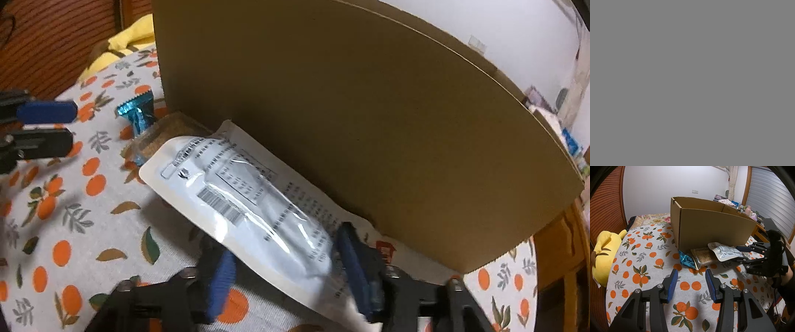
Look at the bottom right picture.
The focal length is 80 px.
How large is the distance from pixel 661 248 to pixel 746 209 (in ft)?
6.171

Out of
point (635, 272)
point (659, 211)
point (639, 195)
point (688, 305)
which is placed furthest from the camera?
point (659, 211)

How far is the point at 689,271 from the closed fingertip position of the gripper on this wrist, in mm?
50

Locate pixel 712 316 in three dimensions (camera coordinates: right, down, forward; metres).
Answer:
(0.040, 0.125, 0.106)

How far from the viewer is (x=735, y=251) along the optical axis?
0.210 m

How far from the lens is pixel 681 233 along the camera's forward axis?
0.551 feet

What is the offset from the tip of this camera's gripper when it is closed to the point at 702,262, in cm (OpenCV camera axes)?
(2.4, -0.9, 4.8)

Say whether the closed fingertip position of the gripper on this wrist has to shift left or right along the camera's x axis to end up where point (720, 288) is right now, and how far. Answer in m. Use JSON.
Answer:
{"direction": "right", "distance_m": 0.031}

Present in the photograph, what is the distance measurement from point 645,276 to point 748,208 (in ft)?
6.449

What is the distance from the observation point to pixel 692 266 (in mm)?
181

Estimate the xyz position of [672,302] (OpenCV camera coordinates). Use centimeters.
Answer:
(-3.7, 9.7, 12.0)

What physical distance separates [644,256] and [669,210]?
1981mm

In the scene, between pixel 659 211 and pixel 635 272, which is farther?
pixel 659 211

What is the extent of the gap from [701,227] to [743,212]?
1.917 m

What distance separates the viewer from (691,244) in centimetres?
20.0

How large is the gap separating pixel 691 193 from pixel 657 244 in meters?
2.033

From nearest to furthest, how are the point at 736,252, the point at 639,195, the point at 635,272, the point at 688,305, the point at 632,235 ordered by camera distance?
the point at 688,305 < the point at 635,272 < the point at 736,252 < the point at 632,235 < the point at 639,195

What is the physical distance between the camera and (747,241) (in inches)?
13.15

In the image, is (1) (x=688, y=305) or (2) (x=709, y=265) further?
(2) (x=709, y=265)

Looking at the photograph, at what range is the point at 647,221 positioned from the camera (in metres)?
0.909

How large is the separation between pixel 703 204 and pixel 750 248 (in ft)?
0.988

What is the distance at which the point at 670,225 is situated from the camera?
33.0 centimetres

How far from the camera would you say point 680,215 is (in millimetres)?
138

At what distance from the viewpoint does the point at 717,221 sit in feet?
0.553

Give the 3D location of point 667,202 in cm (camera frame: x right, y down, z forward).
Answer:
(-62.3, -120.5, 162.8)

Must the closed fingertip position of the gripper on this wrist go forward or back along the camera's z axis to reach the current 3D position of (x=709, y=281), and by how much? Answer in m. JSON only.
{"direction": "back", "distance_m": 0.037}

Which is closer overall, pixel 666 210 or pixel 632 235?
pixel 632 235
